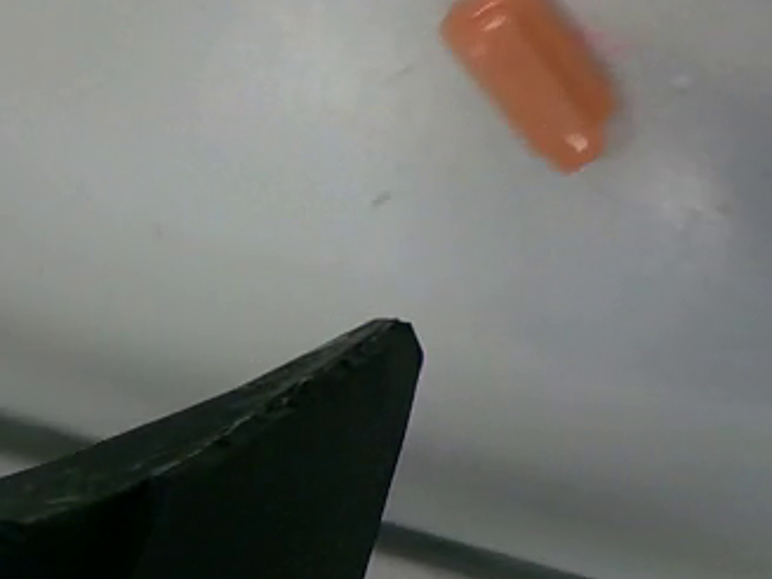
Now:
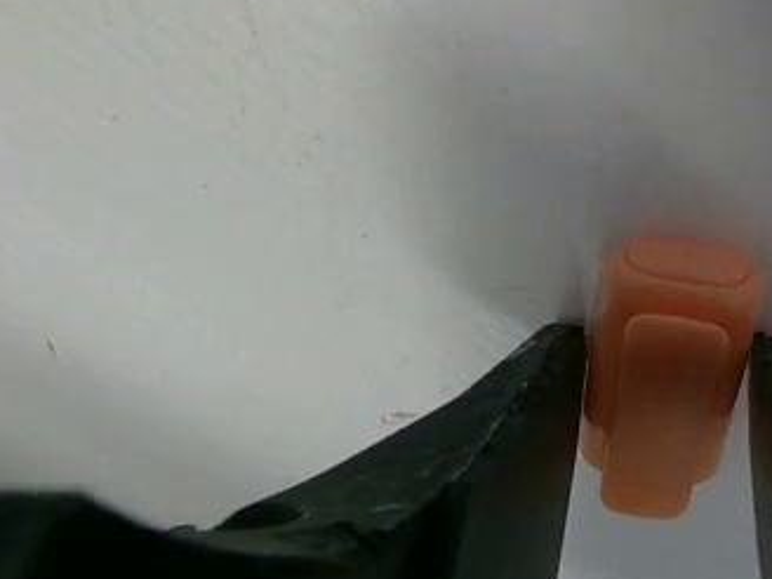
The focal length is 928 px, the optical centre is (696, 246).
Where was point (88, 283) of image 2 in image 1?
[159, 175]
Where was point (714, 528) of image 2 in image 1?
[615, 210]
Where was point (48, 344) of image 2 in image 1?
[153, 232]
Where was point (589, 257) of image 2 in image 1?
[434, 30]
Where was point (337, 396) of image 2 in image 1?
[334, 200]
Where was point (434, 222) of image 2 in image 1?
[335, 44]
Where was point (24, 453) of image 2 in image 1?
[168, 326]
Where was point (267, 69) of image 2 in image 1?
out of view
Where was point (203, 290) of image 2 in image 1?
[225, 152]
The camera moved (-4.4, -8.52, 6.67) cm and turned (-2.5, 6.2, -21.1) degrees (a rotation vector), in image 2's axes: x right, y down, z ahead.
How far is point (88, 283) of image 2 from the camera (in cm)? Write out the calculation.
Match in image 1: (159, 175)
Lens distortion: too large to triangulate
Estimated depth ≈ 14.6 cm
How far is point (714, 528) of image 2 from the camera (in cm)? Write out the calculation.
Match in image 1: (615, 210)
Lens distortion: small
Without the rotation = (615, 210) rotated by (2.5, -6.2, 21.1) degrees = (541, 124)
Disparity in y = 124 − 528 = -404 px
Pixels from centre = 124 − 246 = -122 px
Depth = (focal length × move down − pixels from centre × move ahead) ÷ disparity = (928 × (-8.52) − (-122) × 6.67) ÷ (-404) = (-7906.56 − (-813.74)) ÷ (-404) = -7092.82 ÷ (-404) = 17.6 cm
